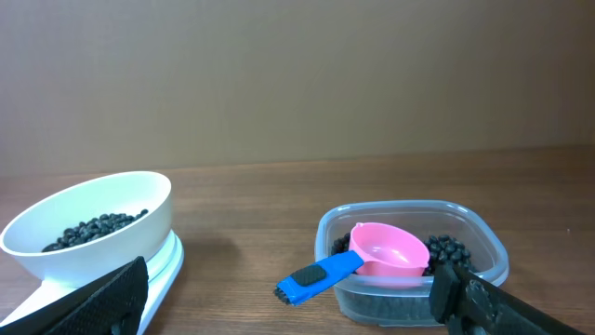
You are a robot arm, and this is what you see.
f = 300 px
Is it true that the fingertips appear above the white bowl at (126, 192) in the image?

No.

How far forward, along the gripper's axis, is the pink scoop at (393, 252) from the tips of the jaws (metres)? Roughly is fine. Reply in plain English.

For the fingertips to be even with the pink scoop at (393, 252), the arm must advance 0.17 metres.

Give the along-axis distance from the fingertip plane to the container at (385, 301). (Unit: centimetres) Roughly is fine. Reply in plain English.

The along-axis distance from the fingertips to the container at (385, 301) works out to 11 centimetres.

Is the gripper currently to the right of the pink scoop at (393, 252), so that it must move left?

No

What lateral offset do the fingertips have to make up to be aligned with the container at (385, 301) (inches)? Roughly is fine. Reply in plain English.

To be in line with the container at (385, 301), the fingertips should slide 3 inches to the right.

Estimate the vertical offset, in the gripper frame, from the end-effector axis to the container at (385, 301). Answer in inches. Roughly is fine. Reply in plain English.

For the arm to point straight at the container at (385, 301), its up/down shift in the gripper's own frame is 5 inches down.

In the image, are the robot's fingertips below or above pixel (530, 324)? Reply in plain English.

The robot's fingertips appear above pixel (530, 324) in the image.

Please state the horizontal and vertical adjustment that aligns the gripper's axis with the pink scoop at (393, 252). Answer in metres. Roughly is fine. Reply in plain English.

The alignment correction needed for the pink scoop at (393, 252) in the tool frame is 0.10 metres to the right and 0.13 metres down.

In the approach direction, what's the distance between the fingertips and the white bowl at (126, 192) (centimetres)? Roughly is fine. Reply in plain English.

Measured along the approach axis, the fingertips are short of the white bowl at (126, 192) by 29 centimetres.

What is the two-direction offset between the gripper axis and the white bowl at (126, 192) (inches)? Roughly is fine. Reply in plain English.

Aligning the claw with the white bowl at (126, 192) in gripper coordinates takes 9 inches to the left and 5 inches down.

